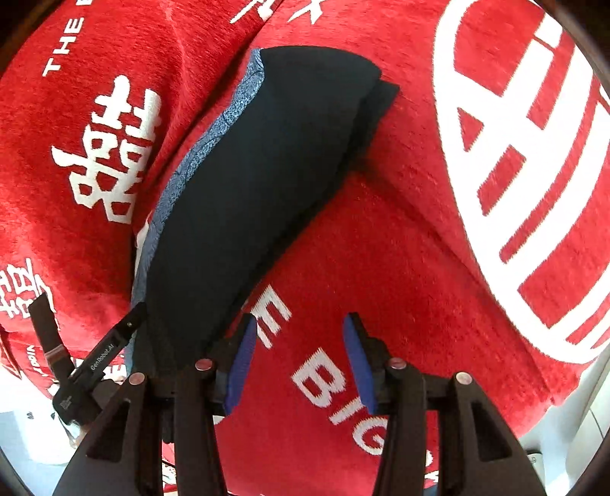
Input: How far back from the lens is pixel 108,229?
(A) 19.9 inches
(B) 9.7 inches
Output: B
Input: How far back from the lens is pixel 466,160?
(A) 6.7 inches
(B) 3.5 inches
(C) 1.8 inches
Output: B
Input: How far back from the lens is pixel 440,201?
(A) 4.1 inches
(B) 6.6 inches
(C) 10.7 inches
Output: A
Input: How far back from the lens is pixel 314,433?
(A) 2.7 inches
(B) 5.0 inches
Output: B
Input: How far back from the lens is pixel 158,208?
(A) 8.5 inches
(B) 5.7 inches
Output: A
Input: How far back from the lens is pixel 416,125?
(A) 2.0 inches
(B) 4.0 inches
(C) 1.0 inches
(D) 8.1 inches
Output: B
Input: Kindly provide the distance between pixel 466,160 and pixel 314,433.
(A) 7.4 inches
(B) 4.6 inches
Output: A
